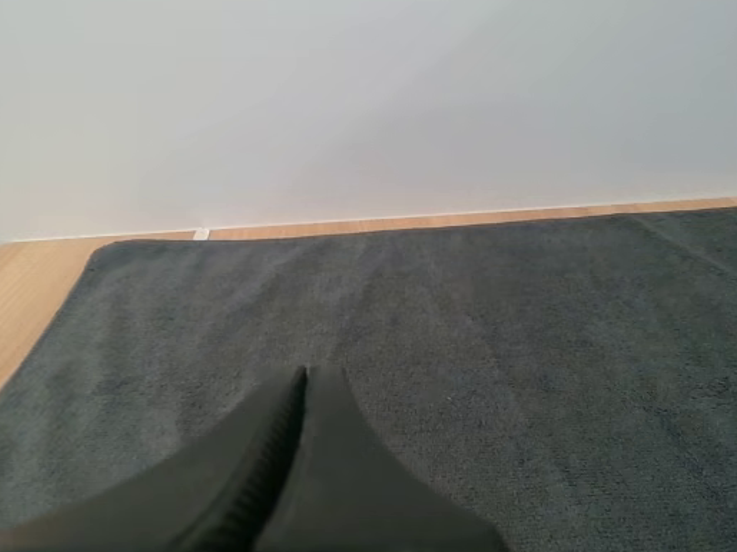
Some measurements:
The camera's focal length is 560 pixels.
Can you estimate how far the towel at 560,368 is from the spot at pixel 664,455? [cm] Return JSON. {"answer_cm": 6.9}
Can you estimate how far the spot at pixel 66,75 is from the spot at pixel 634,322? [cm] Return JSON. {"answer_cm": 44.4}
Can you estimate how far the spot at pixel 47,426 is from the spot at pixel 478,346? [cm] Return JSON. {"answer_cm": 24.5}
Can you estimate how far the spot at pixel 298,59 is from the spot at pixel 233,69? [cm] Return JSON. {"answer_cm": 5.0}
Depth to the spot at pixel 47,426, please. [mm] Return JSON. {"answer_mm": 304}
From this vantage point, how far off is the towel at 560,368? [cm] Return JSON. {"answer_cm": 31.5}
